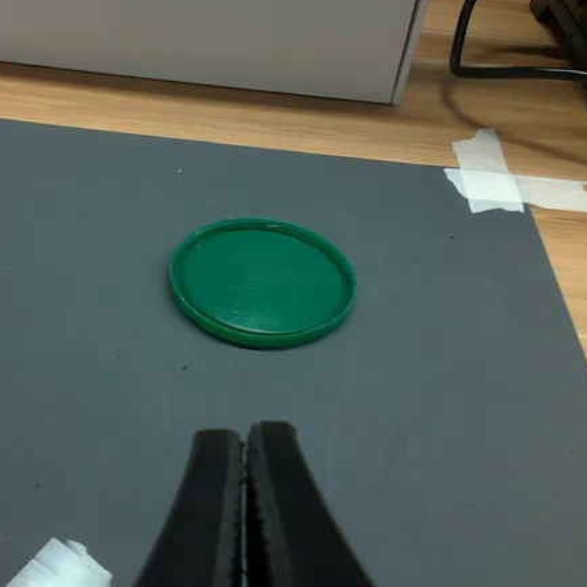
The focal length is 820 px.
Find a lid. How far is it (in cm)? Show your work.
Location: (260, 280)
Edge pixels: (170, 283), (356, 283)
Span in the image = 356 - 170 = 186 px
Real span ≈ 8.8 cm
Distance = focal length · real span / span in the image = 820 · 8.8 / 186 = 38.8 cm
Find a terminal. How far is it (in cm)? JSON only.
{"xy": [59, 568], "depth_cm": 27.2}
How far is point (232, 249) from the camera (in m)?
0.406
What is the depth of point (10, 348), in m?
0.348
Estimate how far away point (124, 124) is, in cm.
50.2
